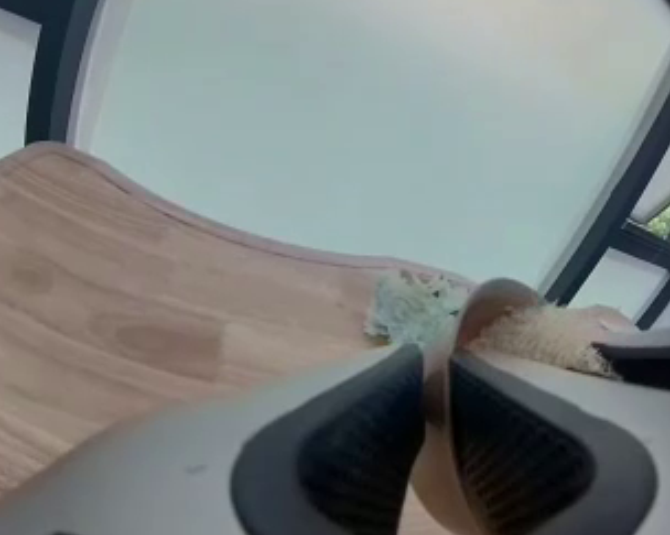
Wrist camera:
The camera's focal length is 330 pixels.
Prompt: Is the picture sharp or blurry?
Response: Somewhat soft and blurry

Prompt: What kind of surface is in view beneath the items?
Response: It is a light brown surface with a wood-grain pattern.

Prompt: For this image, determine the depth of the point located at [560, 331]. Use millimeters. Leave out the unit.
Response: 128

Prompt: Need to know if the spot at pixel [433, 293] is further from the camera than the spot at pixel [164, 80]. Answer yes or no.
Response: No

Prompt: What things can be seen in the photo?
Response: Dark gripper fingers, a thin curved tan object, a pale blue-green crumpled item, a cream fuzzy item, a wood-grain surface, dark frames with pale panels

